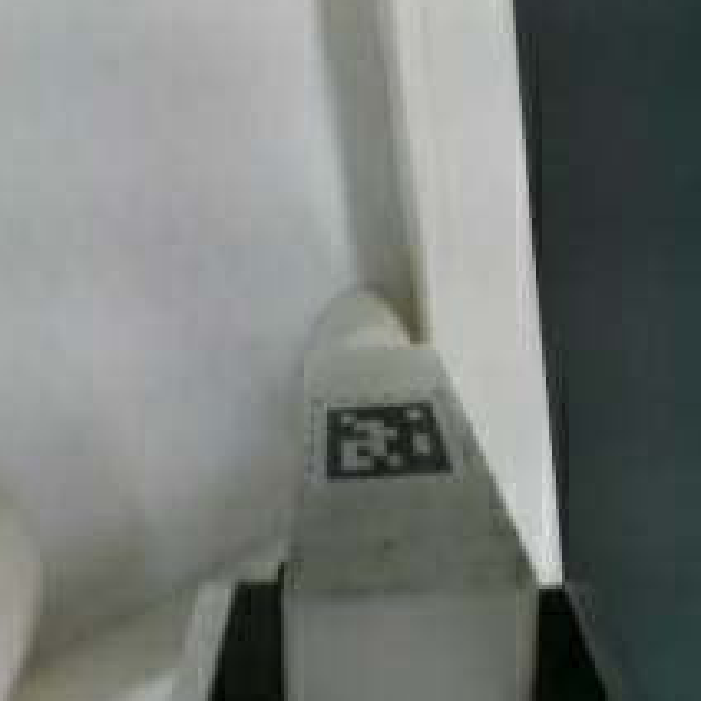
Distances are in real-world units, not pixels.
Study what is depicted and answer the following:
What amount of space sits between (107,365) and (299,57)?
73 millimetres

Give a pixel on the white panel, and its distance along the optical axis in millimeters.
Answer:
(153, 279), 149 millimeters

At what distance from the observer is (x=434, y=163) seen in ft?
0.411

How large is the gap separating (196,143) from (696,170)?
0.152 metres

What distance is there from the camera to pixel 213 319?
152 mm

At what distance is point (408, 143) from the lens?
0.414 ft

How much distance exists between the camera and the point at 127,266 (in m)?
0.148

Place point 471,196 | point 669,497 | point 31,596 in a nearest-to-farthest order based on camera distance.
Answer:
point 471,196 < point 31,596 < point 669,497

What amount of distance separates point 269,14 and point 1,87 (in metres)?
0.070

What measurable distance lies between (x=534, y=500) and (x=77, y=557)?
0.438ft

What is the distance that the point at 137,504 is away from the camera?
0.159 m

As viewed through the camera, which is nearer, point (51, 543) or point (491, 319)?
point (491, 319)

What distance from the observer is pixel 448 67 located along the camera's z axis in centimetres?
12.3

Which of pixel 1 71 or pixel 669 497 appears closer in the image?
pixel 1 71

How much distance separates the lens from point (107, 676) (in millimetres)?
148

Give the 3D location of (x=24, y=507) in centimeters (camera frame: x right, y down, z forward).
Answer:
(-9.5, 2.6, 15.5)

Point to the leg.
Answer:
(391, 477)

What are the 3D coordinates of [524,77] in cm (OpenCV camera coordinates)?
(5.1, -4.5, 15.2)

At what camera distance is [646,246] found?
0.164 metres
